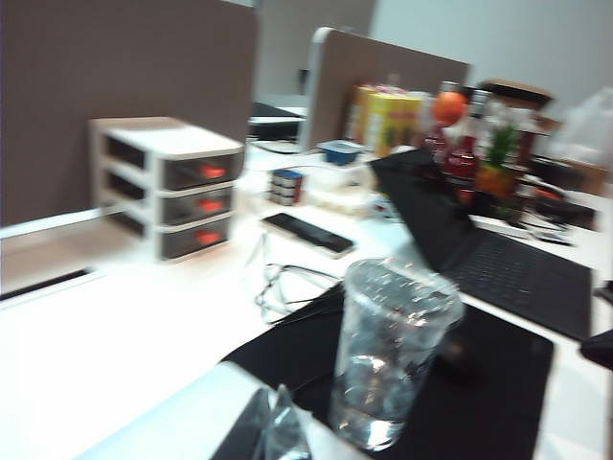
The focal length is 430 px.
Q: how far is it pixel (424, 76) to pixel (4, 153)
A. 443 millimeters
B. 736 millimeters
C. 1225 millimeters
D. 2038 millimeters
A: C
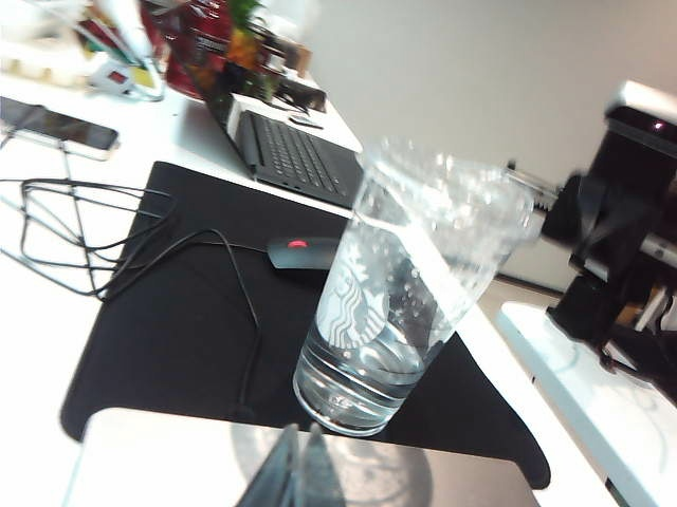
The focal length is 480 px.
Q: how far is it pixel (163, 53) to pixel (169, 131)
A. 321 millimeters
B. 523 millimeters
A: A
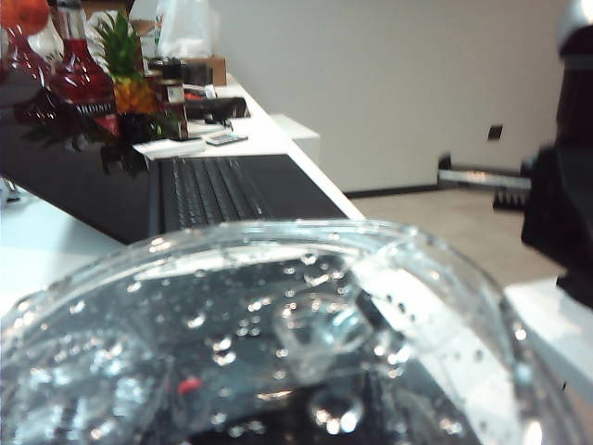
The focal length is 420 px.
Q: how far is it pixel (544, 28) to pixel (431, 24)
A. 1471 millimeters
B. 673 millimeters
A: B
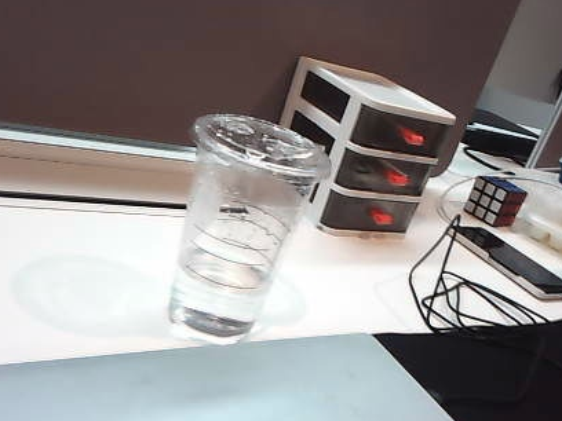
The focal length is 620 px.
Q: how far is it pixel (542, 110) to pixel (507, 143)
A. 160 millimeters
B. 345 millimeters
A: B
